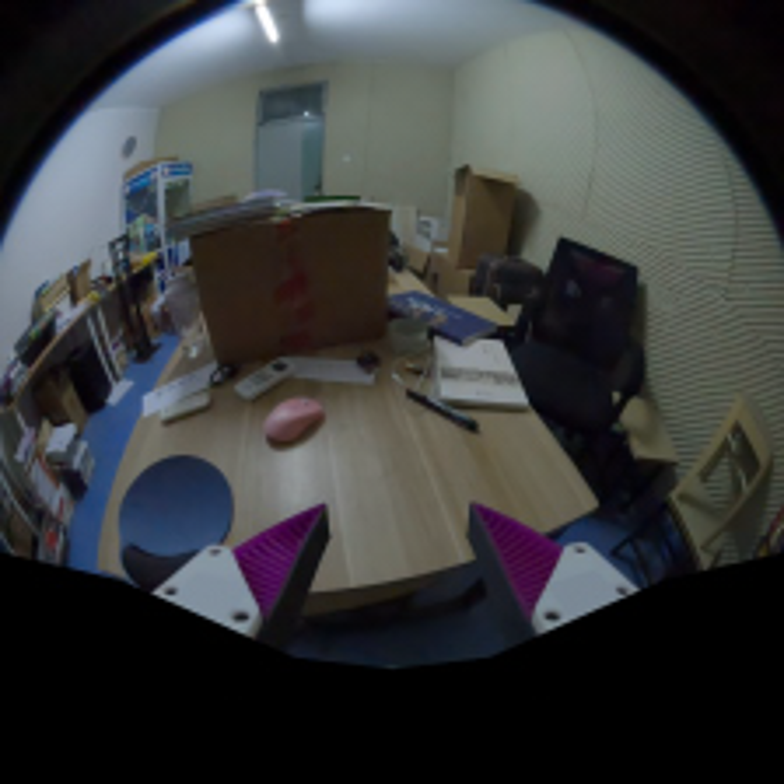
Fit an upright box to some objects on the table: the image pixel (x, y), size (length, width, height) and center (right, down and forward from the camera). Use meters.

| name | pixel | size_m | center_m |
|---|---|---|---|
| pink computer mouse | [292, 418] | [0.098, 0.053, 0.038] | [-0.163, 0.047, 0.485] |

